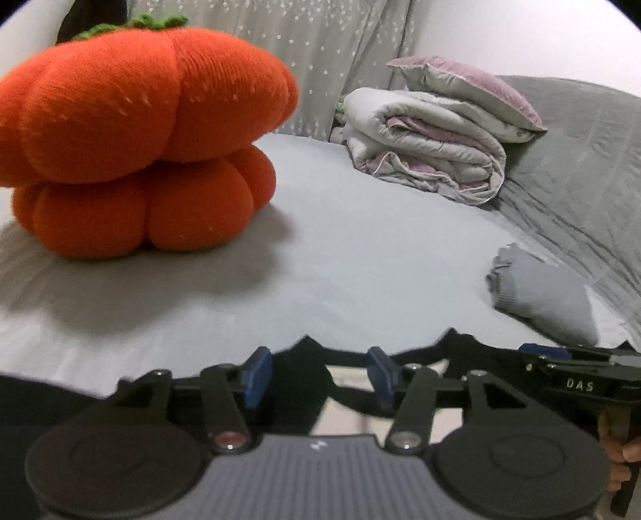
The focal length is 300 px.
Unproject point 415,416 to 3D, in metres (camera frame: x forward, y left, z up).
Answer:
(0.073, -0.027, -0.036)

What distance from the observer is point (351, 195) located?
580mm

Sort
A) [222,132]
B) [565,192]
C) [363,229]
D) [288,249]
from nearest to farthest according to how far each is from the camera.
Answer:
1. [222,132]
2. [288,249]
3. [363,229]
4. [565,192]

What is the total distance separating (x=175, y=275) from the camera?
250 mm

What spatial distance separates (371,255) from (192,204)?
0.722 ft

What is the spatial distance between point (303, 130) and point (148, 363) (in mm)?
2118

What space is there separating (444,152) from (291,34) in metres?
1.576

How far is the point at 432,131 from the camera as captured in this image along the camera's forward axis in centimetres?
73.0

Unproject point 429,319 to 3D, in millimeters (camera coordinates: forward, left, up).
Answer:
(285, -113, -36)

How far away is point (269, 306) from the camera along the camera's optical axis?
24.8 cm

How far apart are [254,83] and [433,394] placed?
22.3cm

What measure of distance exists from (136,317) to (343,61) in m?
2.151

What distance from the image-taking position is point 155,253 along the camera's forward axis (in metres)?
0.268

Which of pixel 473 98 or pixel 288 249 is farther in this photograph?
pixel 473 98

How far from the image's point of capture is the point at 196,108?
0.170 metres

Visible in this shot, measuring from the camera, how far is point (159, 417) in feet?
0.219

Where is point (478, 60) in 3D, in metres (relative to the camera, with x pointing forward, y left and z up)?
(1.133, -0.888, 1.223)

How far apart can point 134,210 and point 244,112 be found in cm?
12.6

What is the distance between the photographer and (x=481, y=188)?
0.804 metres

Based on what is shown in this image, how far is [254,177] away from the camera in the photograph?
334 millimetres

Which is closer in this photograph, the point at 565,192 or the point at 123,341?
the point at 123,341

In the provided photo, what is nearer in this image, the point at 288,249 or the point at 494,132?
the point at 288,249

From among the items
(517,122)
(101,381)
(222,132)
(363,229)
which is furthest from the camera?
(517,122)
